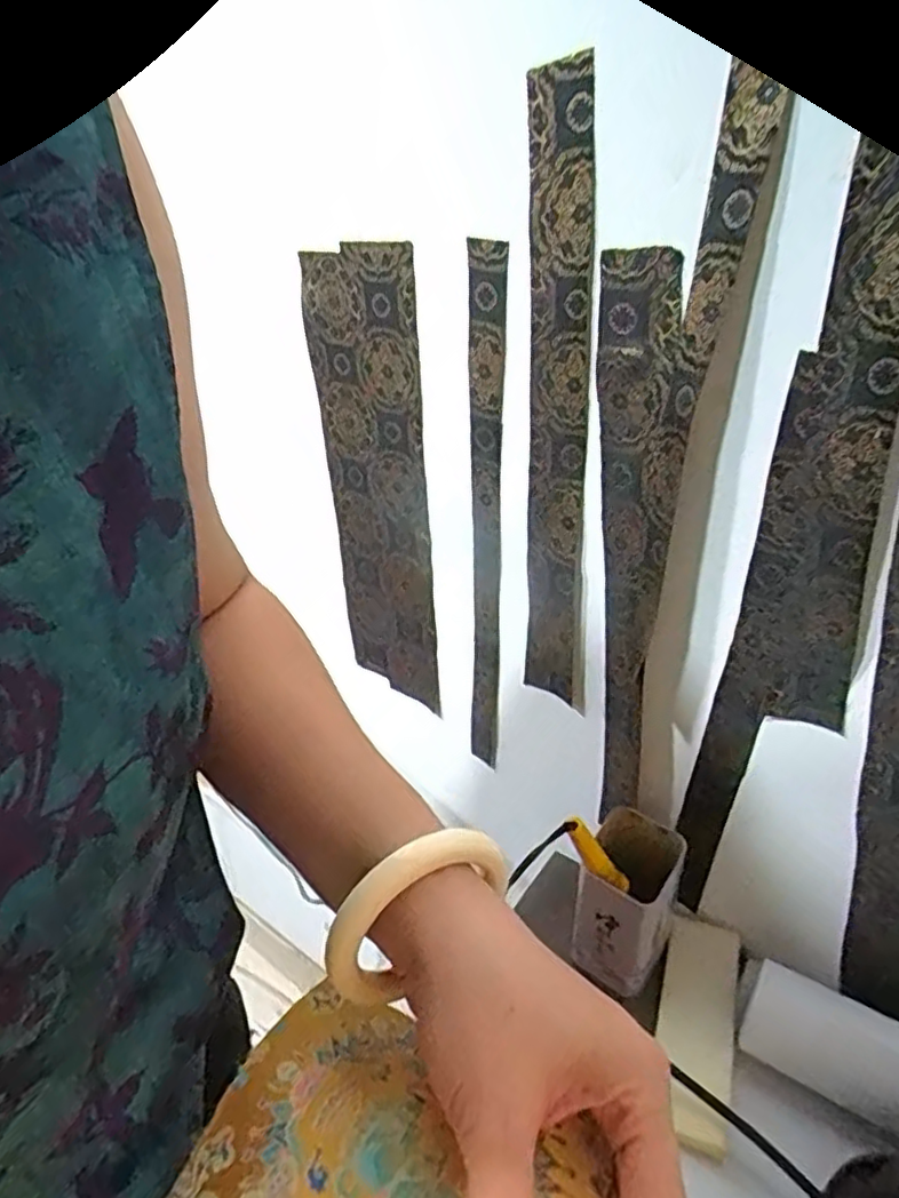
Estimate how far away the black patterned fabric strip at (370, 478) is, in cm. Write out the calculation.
Opposite edges: (355, 242), (382, 678)
True size ≈ 36.5 cm
Apparent size = √((382 - 355)² + (678 - 242)²) = 437 px
Focal length ≈ 700 px
Distance from the camera = focal length · true size / apparent size = 700 · 36.5 / 437 = 58.5 cm
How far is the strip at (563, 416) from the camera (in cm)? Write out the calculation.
Opposite edges: (563, 60), (559, 695)
True size ≈ 41.1 cm
Apparent size = √((563 - 559)² + (695 - 60)²) = 635 px
Distance from the camera = focal length · true size / apparent size = 700 · 41.1 / 635 = 45.3 cm
